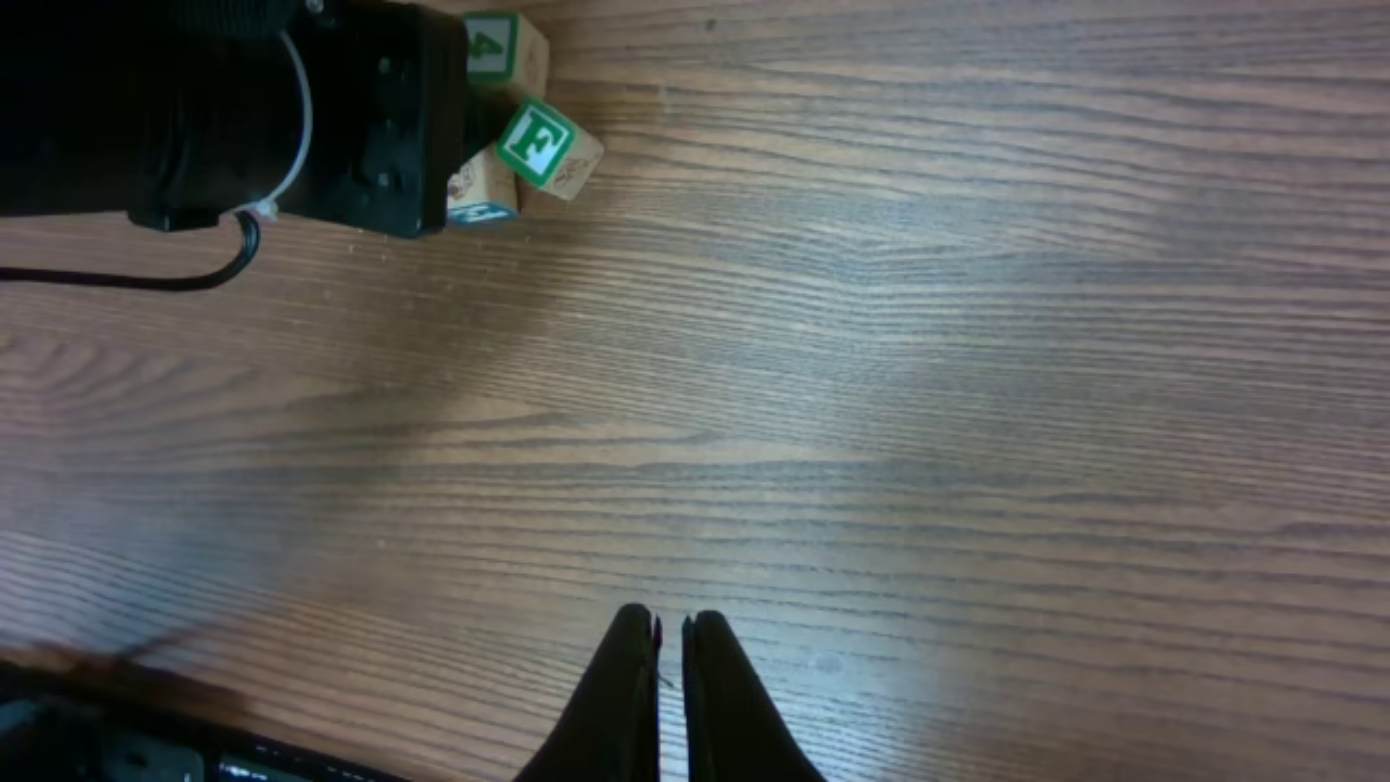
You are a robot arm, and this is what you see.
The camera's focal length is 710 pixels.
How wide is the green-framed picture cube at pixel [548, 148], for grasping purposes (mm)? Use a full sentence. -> The width of the green-framed picture cube at pixel [548, 148] is 39 millimeters.
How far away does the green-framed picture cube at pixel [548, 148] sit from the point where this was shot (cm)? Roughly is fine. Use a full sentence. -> From where the picture was taken, the green-framed picture cube at pixel [548, 148] is about 30 centimeters away.
